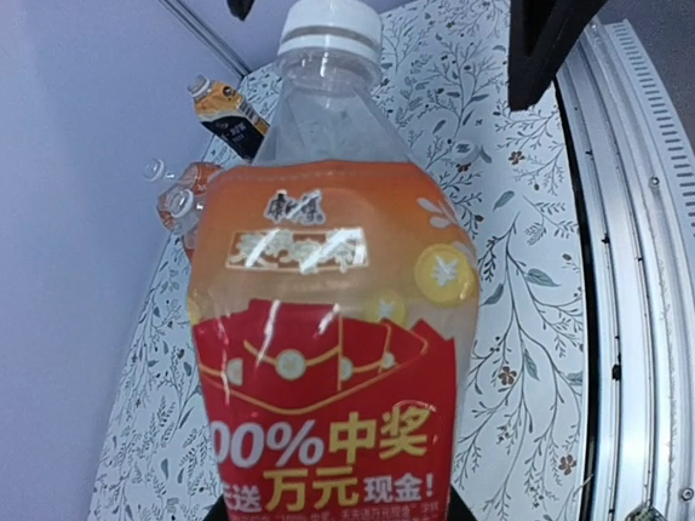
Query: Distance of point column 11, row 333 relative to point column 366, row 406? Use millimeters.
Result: 704 millimeters
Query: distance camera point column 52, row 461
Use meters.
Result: 0.517 meters
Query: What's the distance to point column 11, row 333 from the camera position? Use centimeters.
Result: 50.2 centimeters
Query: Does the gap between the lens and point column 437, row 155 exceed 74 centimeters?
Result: no
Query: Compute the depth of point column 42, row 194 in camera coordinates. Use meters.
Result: 0.571 meters
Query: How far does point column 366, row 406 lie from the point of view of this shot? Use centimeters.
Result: 6.1 centimeters
